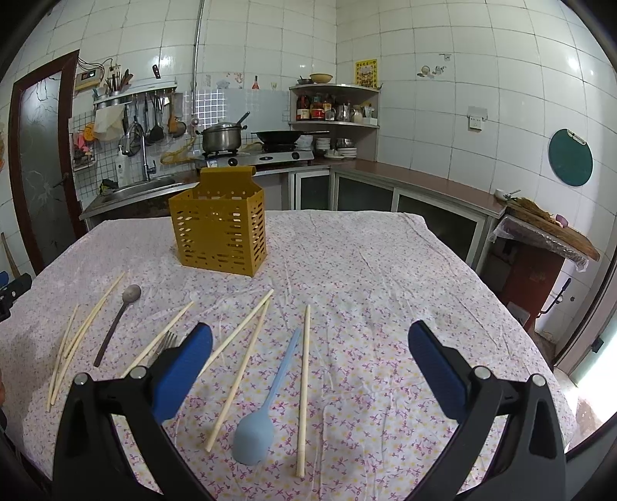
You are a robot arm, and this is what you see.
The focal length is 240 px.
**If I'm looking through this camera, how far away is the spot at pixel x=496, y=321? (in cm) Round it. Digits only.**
27

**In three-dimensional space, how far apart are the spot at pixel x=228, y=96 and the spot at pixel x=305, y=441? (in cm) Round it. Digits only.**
194

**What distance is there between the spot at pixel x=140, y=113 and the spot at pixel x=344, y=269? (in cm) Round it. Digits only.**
164

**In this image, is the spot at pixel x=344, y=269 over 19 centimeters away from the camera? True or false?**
True

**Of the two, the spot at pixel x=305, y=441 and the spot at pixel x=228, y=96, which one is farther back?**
spot at pixel x=228, y=96

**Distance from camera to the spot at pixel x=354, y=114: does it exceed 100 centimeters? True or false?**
True

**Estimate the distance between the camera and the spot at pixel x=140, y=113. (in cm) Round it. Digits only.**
106

